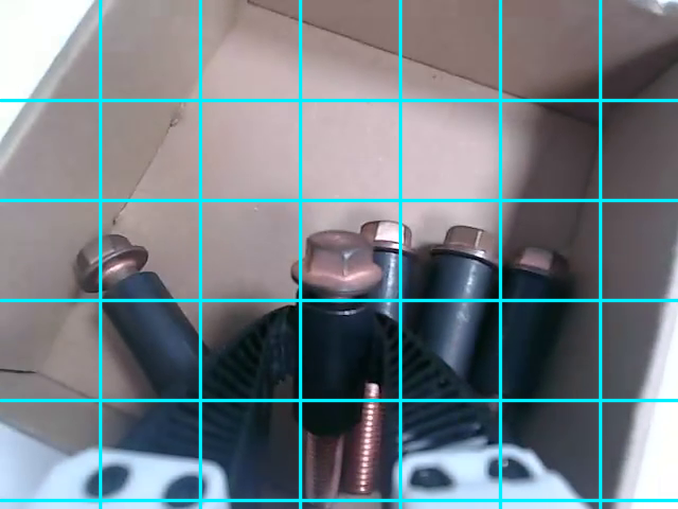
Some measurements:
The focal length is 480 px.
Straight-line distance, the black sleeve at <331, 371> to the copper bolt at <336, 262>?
~2.9 cm
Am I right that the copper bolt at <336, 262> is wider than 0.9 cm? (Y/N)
Y
